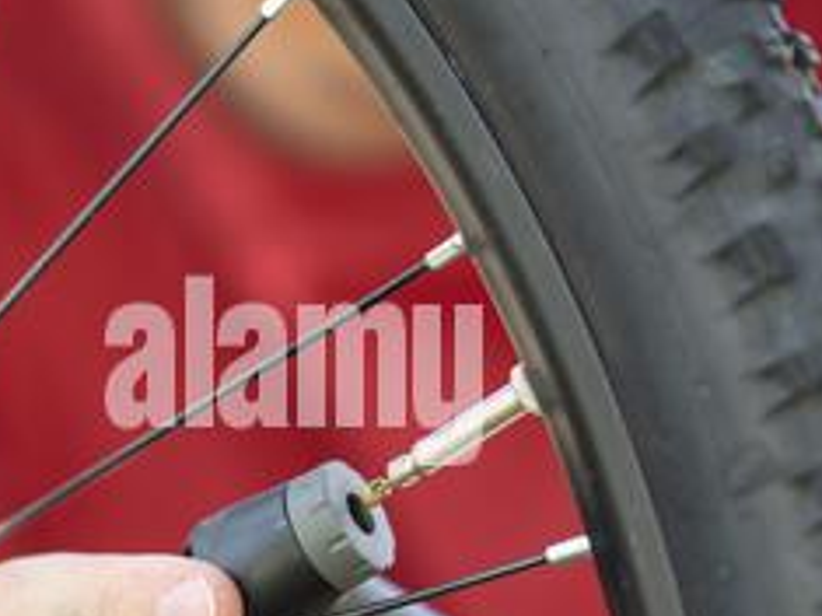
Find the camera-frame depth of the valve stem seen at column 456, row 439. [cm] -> 74.9
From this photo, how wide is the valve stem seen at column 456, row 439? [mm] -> 6
